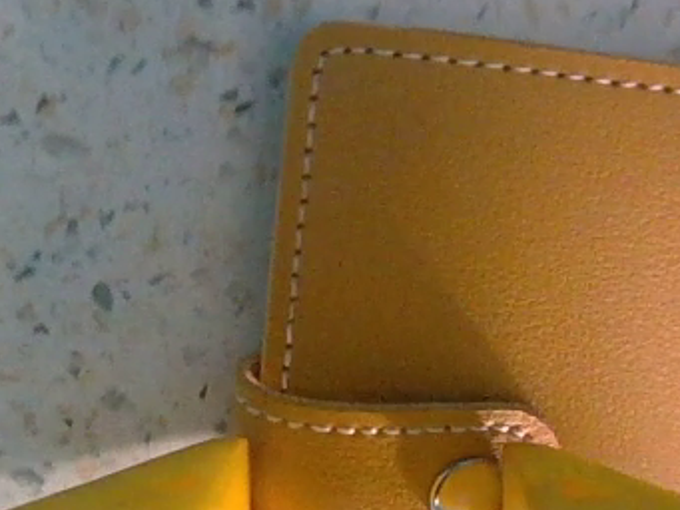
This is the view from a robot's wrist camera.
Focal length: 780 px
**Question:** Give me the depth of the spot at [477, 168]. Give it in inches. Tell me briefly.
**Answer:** The spot at [477, 168] is at a depth of 3.4 in.

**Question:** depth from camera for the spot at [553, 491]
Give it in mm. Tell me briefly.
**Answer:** From the viewpoint of this photo, the spot at [553, 491] is 78 mm away.

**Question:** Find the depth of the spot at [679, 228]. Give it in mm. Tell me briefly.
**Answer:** The estimated depth of the spot at [679, 228] from the camera is 91 mm.

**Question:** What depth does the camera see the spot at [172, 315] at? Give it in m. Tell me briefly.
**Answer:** The spot at [172, 315] sits 0.098 m from the camera.

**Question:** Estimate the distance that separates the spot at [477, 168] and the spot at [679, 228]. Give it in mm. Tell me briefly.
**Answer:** The spot at [477, 168] and the spot at [679, 228] sit about 26 mm from each other.

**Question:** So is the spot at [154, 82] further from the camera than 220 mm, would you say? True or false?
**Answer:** False

